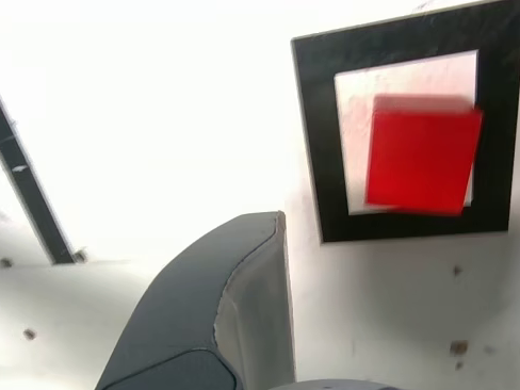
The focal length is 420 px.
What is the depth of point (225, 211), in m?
0.240
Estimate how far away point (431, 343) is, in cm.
25.6
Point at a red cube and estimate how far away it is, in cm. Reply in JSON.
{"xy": [425, 136], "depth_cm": 16.0}
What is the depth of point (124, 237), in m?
0.264
